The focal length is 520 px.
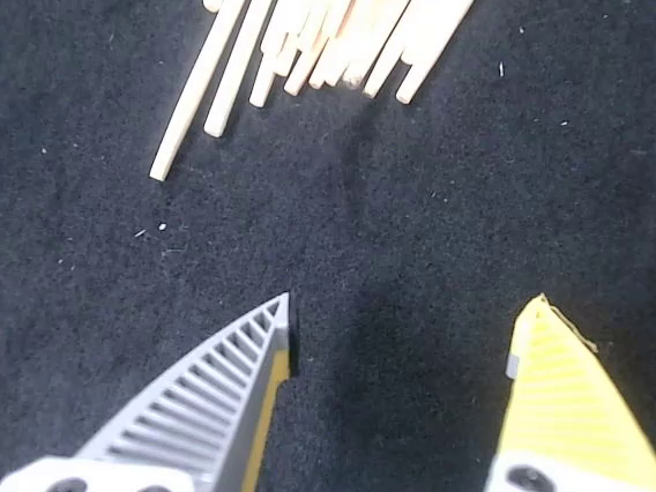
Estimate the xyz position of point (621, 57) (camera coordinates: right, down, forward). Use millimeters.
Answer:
(84, -54, 150)

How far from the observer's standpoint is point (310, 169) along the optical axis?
15.5cm

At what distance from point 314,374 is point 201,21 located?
117mm

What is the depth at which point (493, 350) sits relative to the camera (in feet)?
0.46

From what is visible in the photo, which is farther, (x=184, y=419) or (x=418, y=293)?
(x=418, y=293)

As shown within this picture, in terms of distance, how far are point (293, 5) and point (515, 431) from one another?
5.05 inches

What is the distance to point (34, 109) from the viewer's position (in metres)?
0.17

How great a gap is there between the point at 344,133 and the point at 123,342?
8.9cm

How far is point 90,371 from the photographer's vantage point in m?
0.15

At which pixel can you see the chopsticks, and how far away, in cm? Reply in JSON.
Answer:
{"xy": [333, 28], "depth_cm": 15.4}

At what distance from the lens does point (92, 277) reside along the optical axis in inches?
6.21

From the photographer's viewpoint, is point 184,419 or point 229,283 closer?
point 184,419

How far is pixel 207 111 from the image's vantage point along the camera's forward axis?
0.531 ft

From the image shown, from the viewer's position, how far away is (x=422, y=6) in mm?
155

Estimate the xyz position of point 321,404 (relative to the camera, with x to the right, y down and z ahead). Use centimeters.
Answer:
(-0.2, 4.3, 14.4)

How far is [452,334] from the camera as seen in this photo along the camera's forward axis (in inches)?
5.63

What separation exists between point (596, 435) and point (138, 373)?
117 mm

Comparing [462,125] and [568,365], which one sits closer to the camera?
[568,365]
